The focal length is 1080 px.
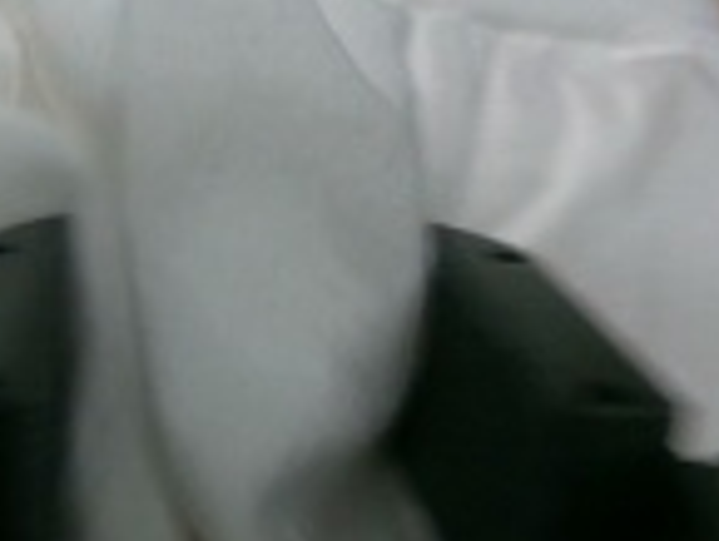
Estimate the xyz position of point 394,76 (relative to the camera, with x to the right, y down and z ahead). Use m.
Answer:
(0.003, -0.023, 0.132)

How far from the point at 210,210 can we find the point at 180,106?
0.053 ft

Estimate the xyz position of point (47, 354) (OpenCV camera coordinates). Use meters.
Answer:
(-0.024, 0.006, 0.079)

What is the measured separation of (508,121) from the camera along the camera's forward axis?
0.443 feet

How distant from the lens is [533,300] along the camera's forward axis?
9.1 cm

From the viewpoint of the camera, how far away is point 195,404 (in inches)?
3.67

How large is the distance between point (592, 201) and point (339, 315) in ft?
0.144

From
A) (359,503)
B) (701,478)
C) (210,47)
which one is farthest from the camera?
(210,47)

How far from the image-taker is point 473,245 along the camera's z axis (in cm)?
10.0

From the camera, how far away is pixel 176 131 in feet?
0.358

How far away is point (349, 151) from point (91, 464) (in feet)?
0.134

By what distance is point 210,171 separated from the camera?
105 millimetres

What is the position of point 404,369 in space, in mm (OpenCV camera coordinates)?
(3, 9, 99)

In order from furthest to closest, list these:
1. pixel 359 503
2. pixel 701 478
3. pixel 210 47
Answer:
pixel 210 47
pixel 359 503
pixel 701 478

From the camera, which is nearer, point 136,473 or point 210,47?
point 136,473

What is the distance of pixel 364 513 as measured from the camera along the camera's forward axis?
3.81 inches

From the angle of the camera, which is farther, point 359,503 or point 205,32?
point 205,32

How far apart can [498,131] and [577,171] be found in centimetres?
1.0

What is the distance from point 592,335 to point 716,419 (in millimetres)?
35

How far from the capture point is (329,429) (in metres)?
0.095

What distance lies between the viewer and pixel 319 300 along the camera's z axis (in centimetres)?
9.8

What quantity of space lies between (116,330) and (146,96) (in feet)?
0.092
